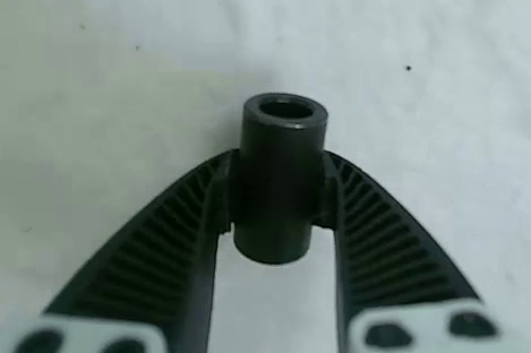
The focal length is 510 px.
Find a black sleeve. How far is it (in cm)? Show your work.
Position in the image: (281, 162)
Opposite edges: (272, 264), (282, 93)
Apparent span = sqrt((282 - 272)^2 + (264 - 93)^2) = 171 px
Real span: about 4.1 cm
Distance = focal length * real span / apparent span = 510 * 4.1 / 171 = 12.2 cm
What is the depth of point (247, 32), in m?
0.125
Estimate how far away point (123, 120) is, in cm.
12.9
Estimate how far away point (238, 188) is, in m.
0.121
